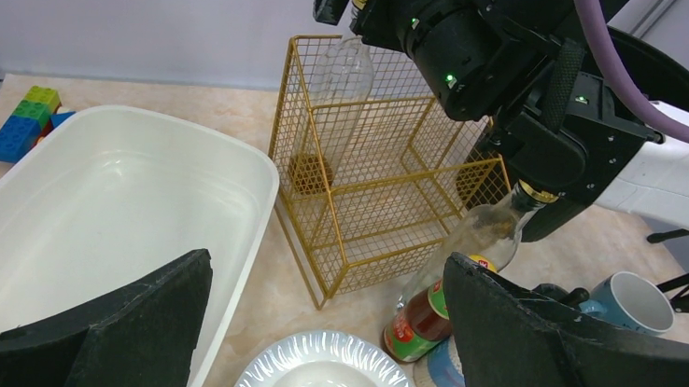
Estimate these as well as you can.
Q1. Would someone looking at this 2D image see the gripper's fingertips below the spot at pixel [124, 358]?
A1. no

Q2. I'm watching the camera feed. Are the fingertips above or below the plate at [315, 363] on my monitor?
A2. above

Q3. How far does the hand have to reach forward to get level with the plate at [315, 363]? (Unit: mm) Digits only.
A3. 71

